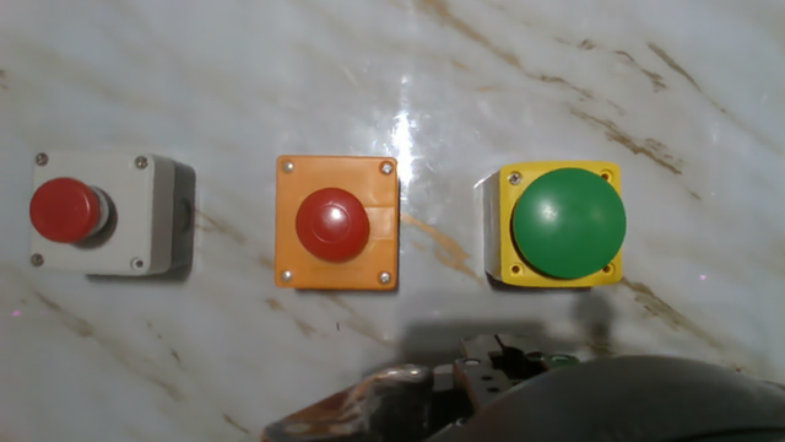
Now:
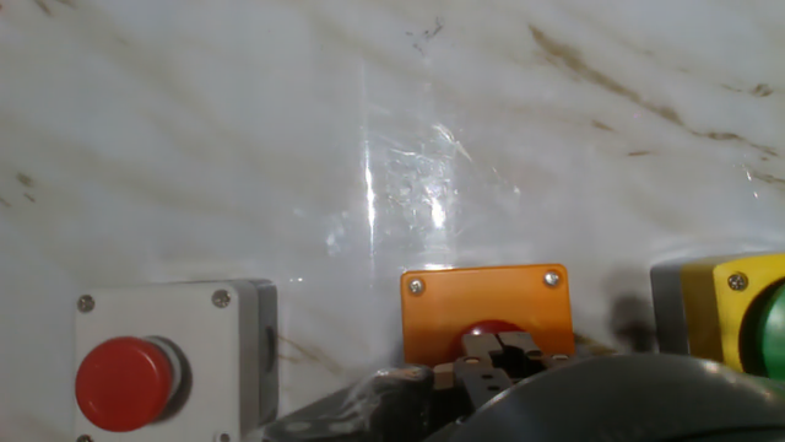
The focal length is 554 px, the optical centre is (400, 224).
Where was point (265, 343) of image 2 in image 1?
[182, 212]
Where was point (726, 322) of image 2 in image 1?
[505, 206]
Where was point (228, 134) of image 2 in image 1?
[163, 47]
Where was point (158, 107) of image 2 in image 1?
[108, 21]
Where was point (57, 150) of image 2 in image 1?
[26, 50]
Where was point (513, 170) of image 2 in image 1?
[387, 93]
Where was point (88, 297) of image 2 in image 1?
[44, 155]
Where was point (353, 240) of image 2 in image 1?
[259, 139]
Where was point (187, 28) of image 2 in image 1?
out of view
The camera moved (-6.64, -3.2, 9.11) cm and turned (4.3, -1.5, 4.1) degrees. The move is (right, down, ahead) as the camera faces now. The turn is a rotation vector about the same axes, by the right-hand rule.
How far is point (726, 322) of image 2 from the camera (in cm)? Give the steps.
Match in image 1: (505, 206)
Lens distortion: small
Corrected for the turn = (505, 206) rotated by (-4.3, 1.5, -4.1) degrees = (520, 240)
Disparity in x = 520 - 726 = -206 px
Pixels from centre = 520 - 400 = 120 px
Depth = (focal length * move right - pixels from centre * move ahead) / disparity = (554 * (-6.64) - 120 * 9.11) / (-206) = (-3678.56 - 1093.2) / (-206) = -4771.76 / (-206) = 23.2 cm
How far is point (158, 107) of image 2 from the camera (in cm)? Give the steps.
Match in image 1: (108, 21)
Lens distortion: small
Corrected for the turn = (108, 21) rotated by (-4.3, 1.5, -4.1) degrees = (121, 89)
Disparity in x = 121 - 158 = -37 px
Pixels from centre = 121 - 400 = -279 px
Depth = (focal length * move right - pixels from centre * move ahead) / disparity = (554 * (-6.64) - (-279) * 9.11) / (-37) = (-3678.56 - (-2541.69)) / (-37) = -1136.87 / (-37) = 30.7 cm
